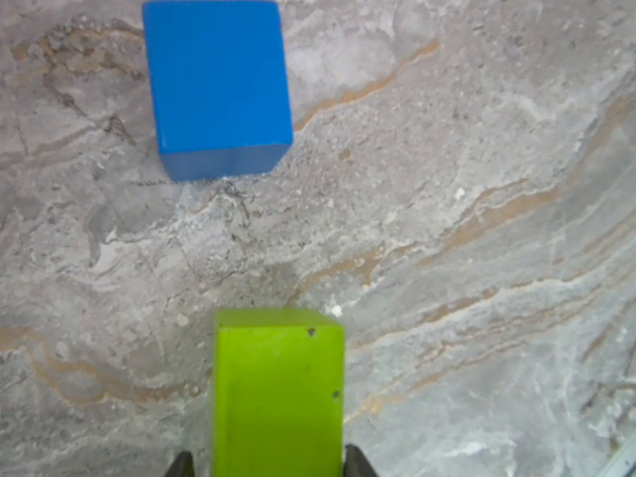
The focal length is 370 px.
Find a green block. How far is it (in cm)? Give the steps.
Location: (280, 349)
Endpoints: (214, 442), (341, 442)
Span in the image = 341 - 214 = 127 px
Actual span ≈ 3.0 cm
Distance = focal length · actual span / span in the image = 370 · 3.0 / 127 = 8.7 cm
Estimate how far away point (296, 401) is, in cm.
8.6
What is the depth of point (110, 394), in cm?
10.6
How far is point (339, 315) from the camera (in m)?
0.12
